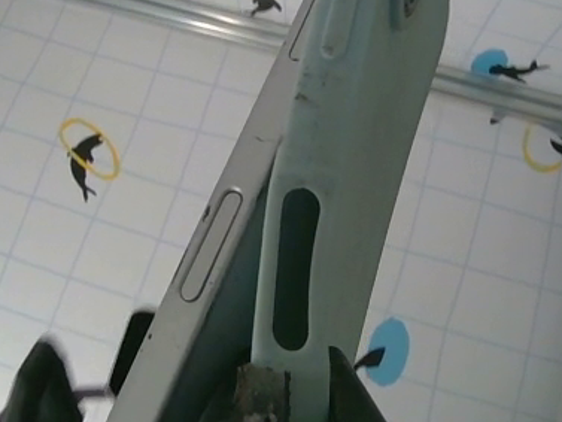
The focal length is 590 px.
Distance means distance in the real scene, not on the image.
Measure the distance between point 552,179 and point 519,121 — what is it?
0.299 ft

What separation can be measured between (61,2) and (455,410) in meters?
0.795

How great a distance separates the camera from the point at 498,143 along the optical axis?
79.9cm

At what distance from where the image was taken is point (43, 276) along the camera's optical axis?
2.586ft

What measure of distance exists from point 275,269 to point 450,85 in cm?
76.6

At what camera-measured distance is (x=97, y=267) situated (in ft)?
2.586

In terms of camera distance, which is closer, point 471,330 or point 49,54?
point 471,330

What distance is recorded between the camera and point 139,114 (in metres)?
0.828

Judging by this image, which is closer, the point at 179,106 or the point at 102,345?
the point at 102,345

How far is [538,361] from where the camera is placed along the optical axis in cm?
73.8

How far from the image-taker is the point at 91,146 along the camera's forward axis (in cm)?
82.1

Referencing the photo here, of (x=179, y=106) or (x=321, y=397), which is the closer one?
(x=321, y=397)

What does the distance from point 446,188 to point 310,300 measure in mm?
740

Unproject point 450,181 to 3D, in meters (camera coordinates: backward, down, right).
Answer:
(-0.791, -0.041, 0.230)

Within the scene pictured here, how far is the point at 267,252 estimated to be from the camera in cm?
8.5

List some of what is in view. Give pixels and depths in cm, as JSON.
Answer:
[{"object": "pale green phone case", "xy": [371, 32], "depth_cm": 9.8}]

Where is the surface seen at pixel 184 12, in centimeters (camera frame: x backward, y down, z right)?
(-82.8, -28.8, -14.1)

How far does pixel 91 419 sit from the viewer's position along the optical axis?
2.431 ft
